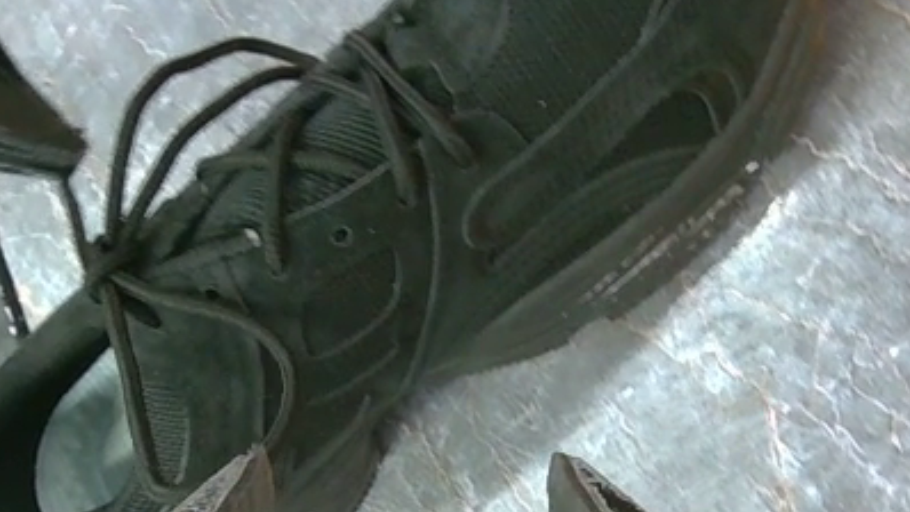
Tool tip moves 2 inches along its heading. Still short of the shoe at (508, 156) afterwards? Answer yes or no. Yes
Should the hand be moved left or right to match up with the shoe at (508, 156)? Right
